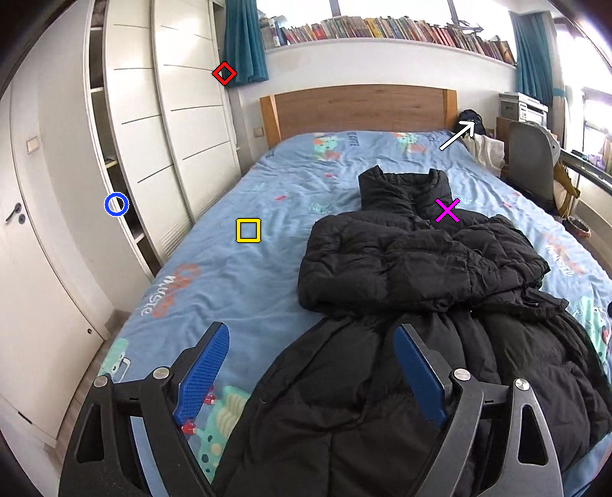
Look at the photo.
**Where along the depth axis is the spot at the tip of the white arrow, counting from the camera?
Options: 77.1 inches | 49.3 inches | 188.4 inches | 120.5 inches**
49.3 inches

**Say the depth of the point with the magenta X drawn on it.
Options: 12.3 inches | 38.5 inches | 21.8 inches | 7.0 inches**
21.8 inches

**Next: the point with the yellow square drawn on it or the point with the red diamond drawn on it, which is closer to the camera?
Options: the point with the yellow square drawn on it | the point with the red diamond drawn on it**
the point with the yellow square drawn on it

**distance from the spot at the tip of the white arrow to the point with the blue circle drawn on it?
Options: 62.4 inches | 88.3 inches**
88.3 inches

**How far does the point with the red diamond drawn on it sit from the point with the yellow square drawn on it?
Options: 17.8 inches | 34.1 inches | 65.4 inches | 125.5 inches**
65.4 inches

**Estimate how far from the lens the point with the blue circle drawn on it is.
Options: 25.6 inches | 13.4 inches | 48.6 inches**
25.6 inches

